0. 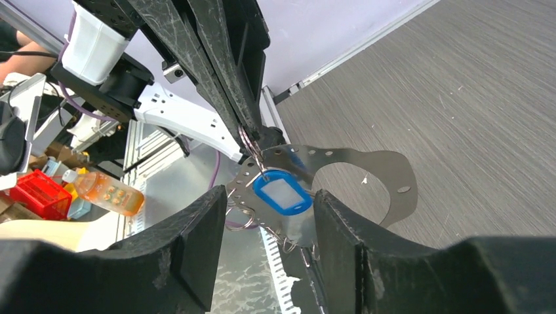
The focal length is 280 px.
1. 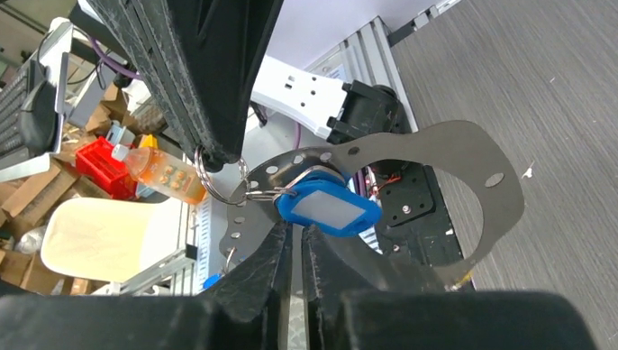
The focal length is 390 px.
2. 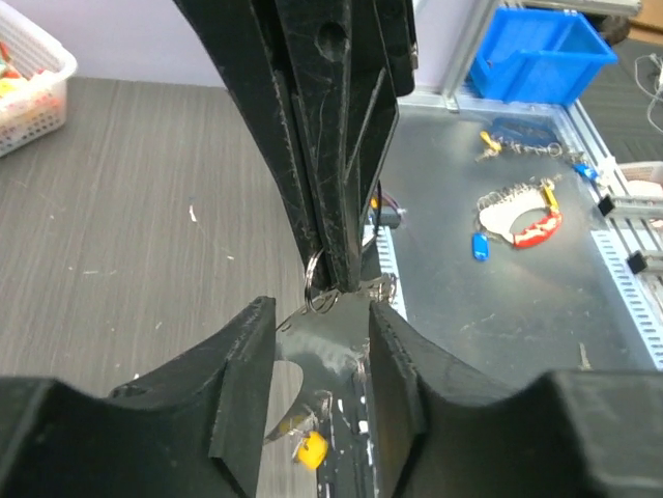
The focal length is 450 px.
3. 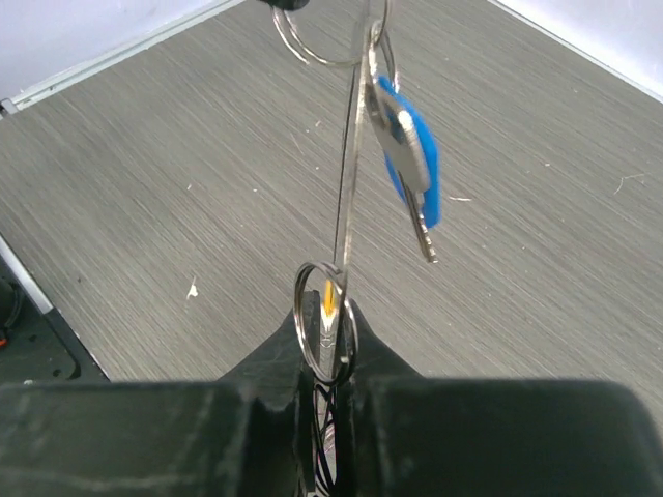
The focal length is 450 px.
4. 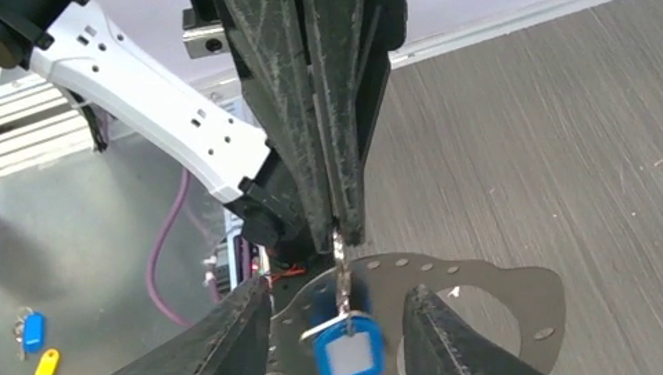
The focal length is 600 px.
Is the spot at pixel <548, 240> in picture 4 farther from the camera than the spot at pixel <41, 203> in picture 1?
No.
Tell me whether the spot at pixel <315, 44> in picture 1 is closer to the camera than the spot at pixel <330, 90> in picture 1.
No.
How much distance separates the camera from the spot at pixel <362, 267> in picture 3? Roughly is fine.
44 centimetres.
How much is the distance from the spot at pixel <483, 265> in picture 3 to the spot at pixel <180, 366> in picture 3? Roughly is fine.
30 centimetres.
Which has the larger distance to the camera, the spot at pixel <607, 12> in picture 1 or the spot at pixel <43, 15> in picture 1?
The spot at pixel <43, 15> in picture 1.
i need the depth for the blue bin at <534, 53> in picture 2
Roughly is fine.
79 centimetres.
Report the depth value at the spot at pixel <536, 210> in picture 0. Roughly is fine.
38 centimetres.
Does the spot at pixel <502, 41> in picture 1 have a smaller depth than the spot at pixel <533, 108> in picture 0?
No.
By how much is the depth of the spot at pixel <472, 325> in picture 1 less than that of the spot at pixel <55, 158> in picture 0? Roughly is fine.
291 centimetres.
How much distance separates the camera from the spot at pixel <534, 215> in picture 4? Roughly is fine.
59 centimetres.
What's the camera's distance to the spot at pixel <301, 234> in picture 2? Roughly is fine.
15 centimetres.
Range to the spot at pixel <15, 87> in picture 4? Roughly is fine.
96 centimetres.
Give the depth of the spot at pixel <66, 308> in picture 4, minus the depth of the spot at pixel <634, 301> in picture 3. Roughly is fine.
25 centimetres.
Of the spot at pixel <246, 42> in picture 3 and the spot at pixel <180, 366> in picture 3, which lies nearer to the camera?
The spot at pixel <180, 366> in picture 3.
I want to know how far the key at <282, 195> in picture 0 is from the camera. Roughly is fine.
15 centimetres.
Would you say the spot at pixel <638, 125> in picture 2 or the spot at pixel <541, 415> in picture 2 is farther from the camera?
The spot at pixel <638, 125> in picture 2.
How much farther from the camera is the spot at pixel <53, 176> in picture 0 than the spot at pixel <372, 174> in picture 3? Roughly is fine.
230 centimetres.
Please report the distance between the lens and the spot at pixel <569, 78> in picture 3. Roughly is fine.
59 centimetres.
